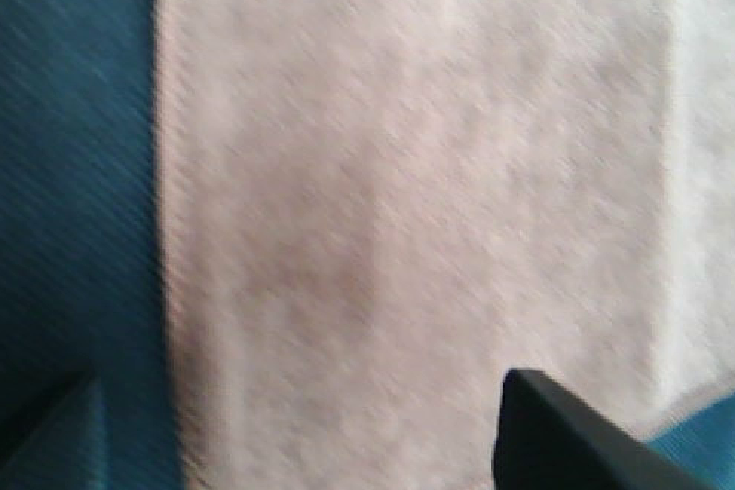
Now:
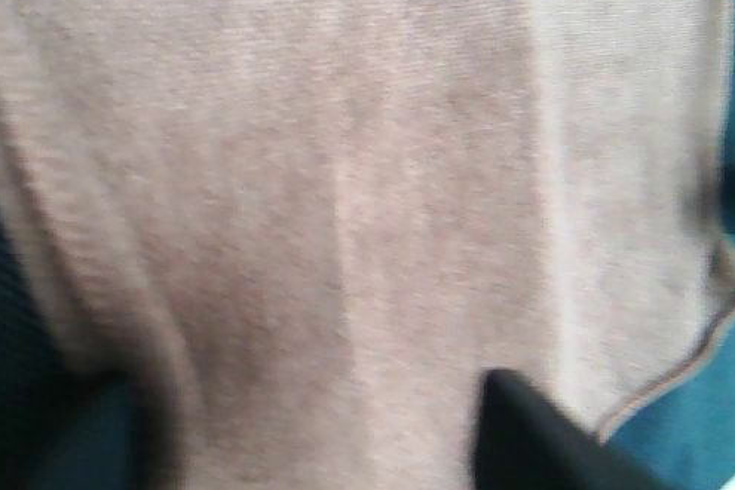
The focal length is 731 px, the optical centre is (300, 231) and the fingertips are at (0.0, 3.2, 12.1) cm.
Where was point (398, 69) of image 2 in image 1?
[562, 37]
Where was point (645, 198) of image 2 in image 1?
out of view
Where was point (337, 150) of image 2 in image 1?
[506, 95]
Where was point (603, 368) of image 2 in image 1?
[703, 346]
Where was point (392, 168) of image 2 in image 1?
[547, 121]
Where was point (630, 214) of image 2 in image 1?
out of view
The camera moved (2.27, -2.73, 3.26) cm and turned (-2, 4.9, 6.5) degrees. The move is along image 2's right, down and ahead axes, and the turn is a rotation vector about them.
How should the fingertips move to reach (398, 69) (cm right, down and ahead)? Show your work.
In image 1: (562, 37)
Lens distortion: small
With the camera's turn undone = (562, 37) rotated by (2, -4.9, -6.5) degrees = (471, -10)
Parallax in y = -10 - 69 = -79 px
Pixels from centre = -10 - 231 = -241 px
Depth = (focal length * move down - pixels from centre * move ahead) / parallax = (731 * (-2.73) - (-241) * 3.26) / (-79) = (-1995.63 - (-785.66)) / (-79) = -1209.97 / (-79) = 15.3 cm
Right of the camera = (x - centre x) * depth / focal length = (398 - 300) * 15.3 / 731 = 2.1 cm
Down from the camera = (y - centre y) * depth / focal length = (69 - 231) * 15.3 / 731 = -3.4 cm
From the fingertips = (right, down, depth) - fingertips = (2.1, -3.4, 15.3) - (0.0, 3.2, 12.1) = (2.1, -6.6, 3.2) cm
Between the fingers? no
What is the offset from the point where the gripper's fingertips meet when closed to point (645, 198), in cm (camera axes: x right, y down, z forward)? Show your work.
In image 1: out of view, so can't triangulate
Depth: about 24.4 cm
Right of the camera = (x - centre x) * depth / focal length = (645 - 300) * 24.4 / 731 = 11.5 cm
Down from the camera = (y - centre y) * depth / focal length = (198 - 231) * 24.4 / 731 = -1.1 cm
From the fingertips = (right, down, depth) - fingertips = (11.5, -1.1, 24.4) - (0.0, 3.2, 12.1) = (11.5, -4.3, 12.3) cm
Between the fingers? no
